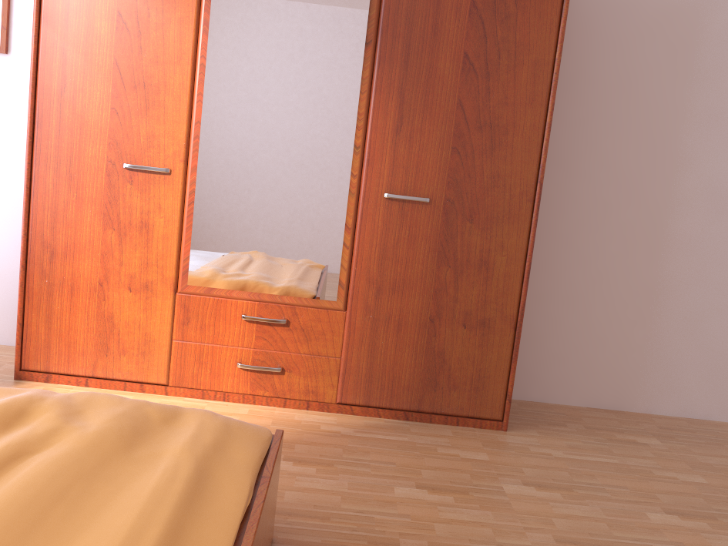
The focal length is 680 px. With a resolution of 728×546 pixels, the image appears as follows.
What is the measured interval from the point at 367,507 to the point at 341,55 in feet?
5.36

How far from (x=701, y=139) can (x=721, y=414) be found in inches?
51.9

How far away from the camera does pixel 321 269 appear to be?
8.90ft

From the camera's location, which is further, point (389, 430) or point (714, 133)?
point (714, 133)

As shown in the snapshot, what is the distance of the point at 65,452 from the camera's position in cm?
137

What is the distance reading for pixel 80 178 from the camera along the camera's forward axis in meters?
2.65

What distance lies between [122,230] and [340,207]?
86 cm

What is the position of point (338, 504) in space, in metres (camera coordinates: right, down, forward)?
(-0.08, 0.68, 2.03)

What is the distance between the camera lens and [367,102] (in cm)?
264

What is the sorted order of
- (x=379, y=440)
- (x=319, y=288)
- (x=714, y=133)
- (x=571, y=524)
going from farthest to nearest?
(x=714, y=133) > (x=319, y=288) > (x=379, y=440) > (x=571, y=524)

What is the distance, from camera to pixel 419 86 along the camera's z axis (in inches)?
104

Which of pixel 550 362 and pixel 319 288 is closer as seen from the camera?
pixel 319 288

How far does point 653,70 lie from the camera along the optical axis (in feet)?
10.1

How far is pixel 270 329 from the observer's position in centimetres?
276

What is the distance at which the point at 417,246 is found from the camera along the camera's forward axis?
2714 mm

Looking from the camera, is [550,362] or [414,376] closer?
[414,376]

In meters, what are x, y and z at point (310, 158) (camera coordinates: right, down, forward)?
(-0.21, -0.45, 2.65)

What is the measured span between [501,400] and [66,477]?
1896mm

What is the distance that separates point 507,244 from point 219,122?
1223 mm

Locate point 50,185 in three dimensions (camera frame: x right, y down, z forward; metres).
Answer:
(-1.22, -0.34, 2.65)

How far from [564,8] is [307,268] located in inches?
55.3

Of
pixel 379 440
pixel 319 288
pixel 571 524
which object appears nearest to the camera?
pixel 571 524

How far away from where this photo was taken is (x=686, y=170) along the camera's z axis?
3.15 m
